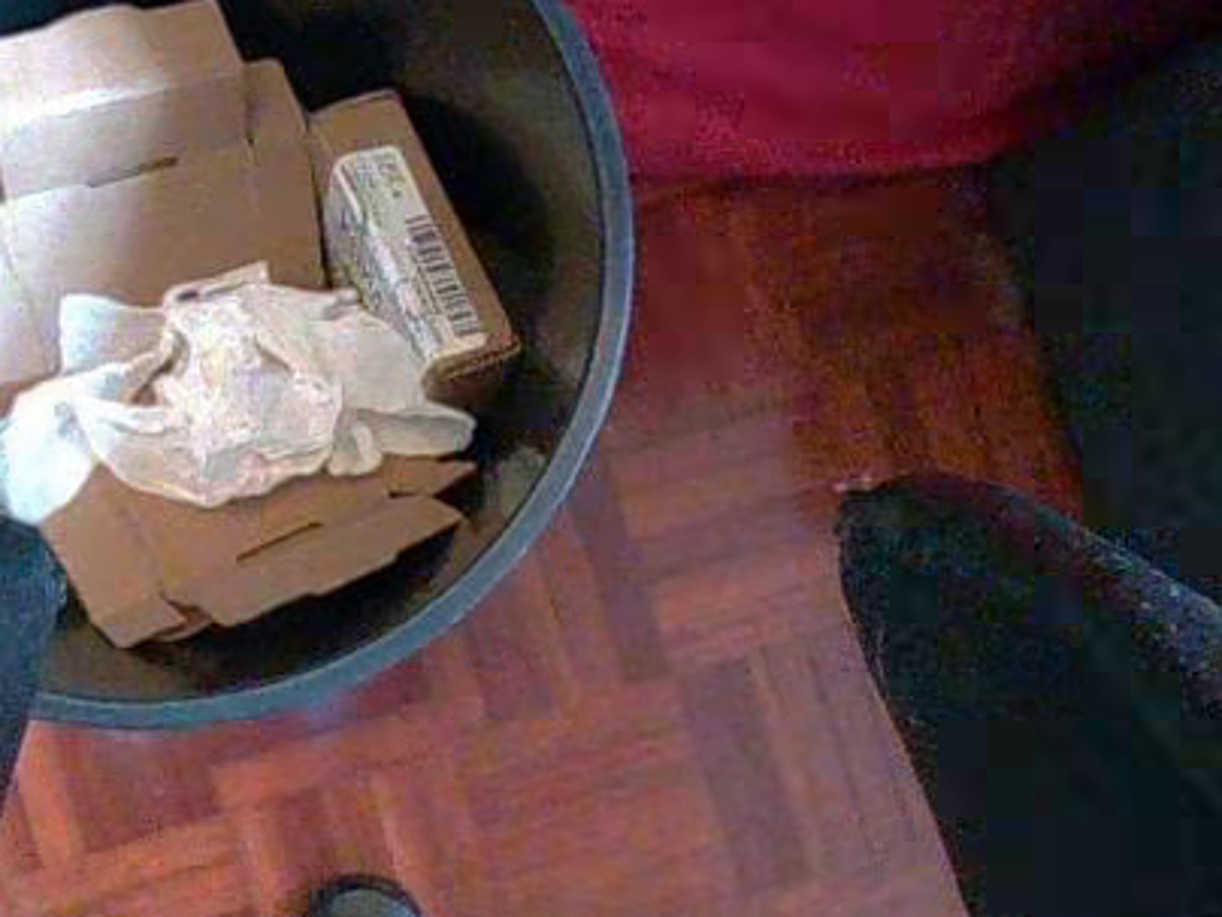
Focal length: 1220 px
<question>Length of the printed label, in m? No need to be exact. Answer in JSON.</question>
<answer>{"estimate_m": 0.09}</answer>
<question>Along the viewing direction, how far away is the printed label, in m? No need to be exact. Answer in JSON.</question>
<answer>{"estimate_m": 0.47}</answer>
